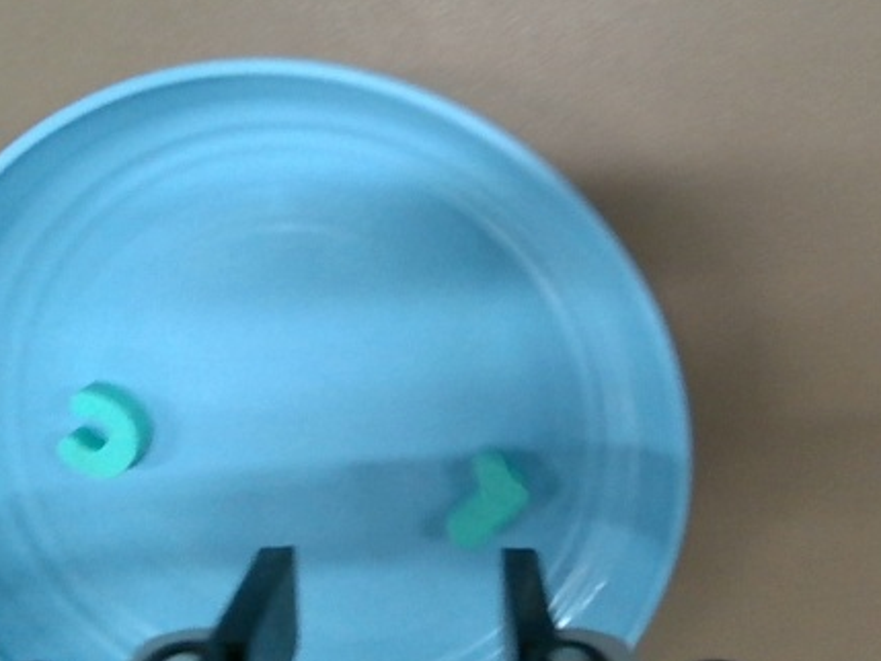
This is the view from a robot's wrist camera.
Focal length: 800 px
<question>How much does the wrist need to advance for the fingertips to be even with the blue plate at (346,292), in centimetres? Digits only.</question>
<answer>4</answer>
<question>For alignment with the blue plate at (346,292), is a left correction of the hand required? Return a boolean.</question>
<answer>True</answer>
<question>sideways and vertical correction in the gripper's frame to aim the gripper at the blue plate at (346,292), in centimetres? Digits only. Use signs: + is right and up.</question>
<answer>-2, 6</answer>
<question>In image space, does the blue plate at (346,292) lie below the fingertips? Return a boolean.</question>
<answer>False</answer>
